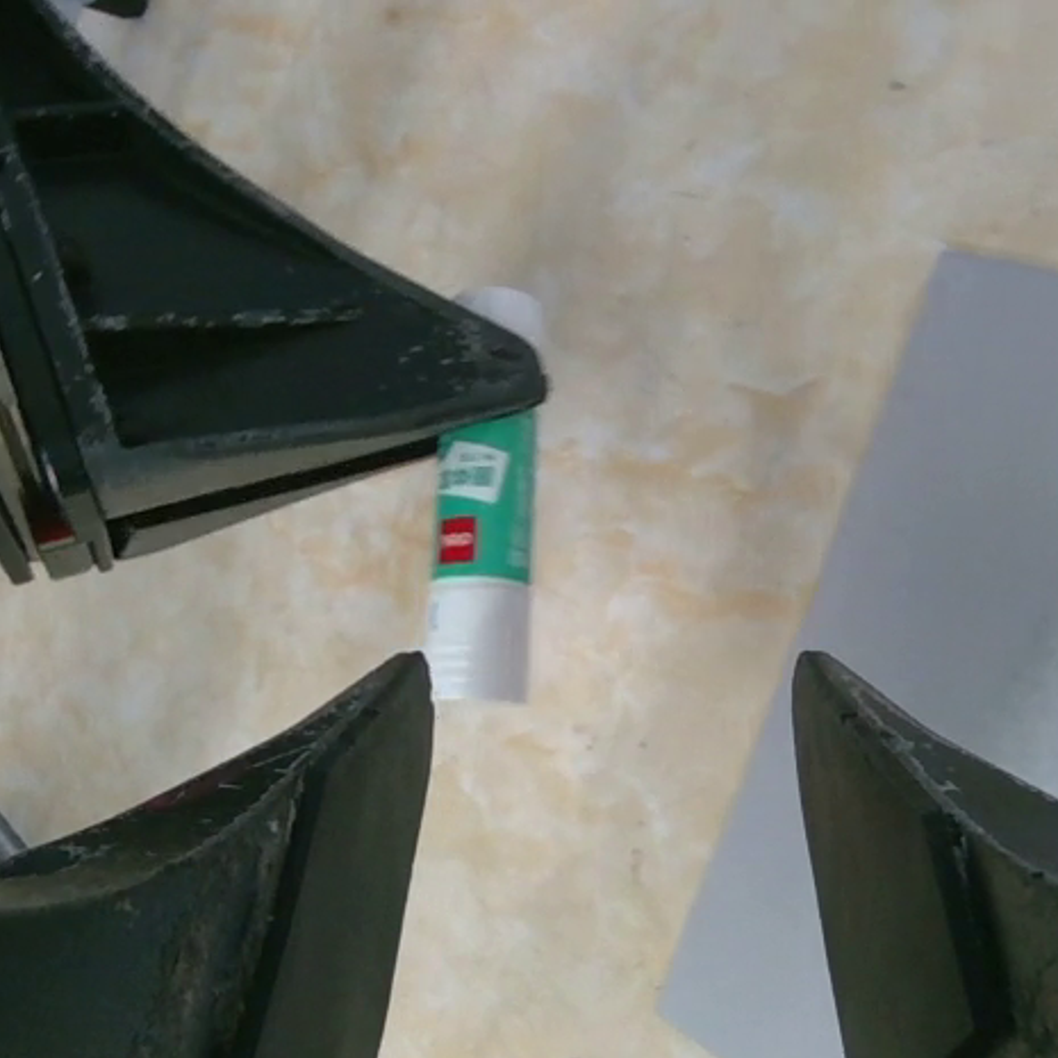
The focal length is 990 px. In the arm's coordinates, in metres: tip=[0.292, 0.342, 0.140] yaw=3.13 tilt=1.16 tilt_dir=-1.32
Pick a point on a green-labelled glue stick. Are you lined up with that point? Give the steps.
Green-labelled glue stick: pixel (485, 456)
Where the gripper would land, going straight down: (865, 713)
Gap right in the picture ≈ -0.037 m
Gap up in the picture ≈ 0.045 m
Picture right, in the arm's axes = (cos(yaw), sin(yaw)) = (cos(3.13), sin(3.13)) = (-1.000, 0.012)
Picture up, in the arm's axes = (-sin(yaw), cos(yaw)) = (-0.012, -1.000)
Move = gap right × picture right + gap up × picture up = -0.037 × (-1.000, 0.012) + 0.045 × (-0.012, -1.000) = (0.036, -0.045) m
New position = tip + move = (0.292, 0.342) + (0.036, -0.045) = (0.328, 0.297) m
Distance to move = √(0.036² + (-0.045)²) = 0.058 m
Lined up (within 0.02 m)? 0.058 ≥ 0.02, so no
